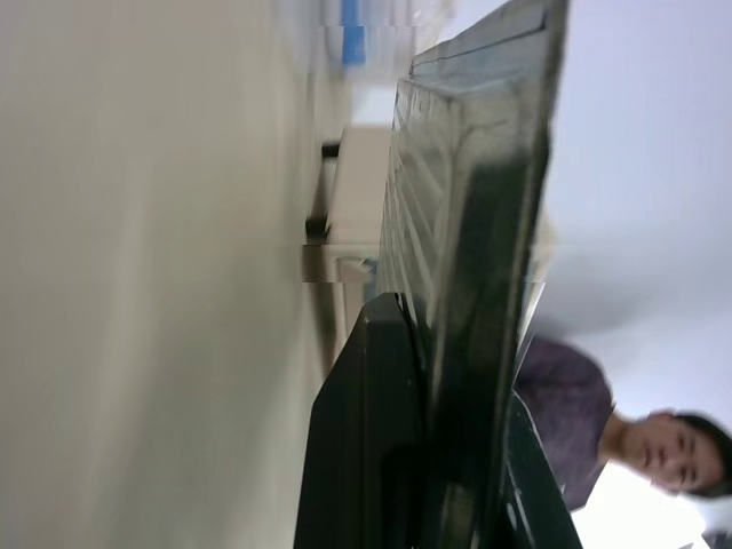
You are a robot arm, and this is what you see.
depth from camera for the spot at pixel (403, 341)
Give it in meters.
0.068

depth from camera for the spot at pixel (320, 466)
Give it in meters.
0.060

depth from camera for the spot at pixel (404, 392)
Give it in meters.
0.062

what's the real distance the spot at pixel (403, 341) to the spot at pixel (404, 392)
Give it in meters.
0.009

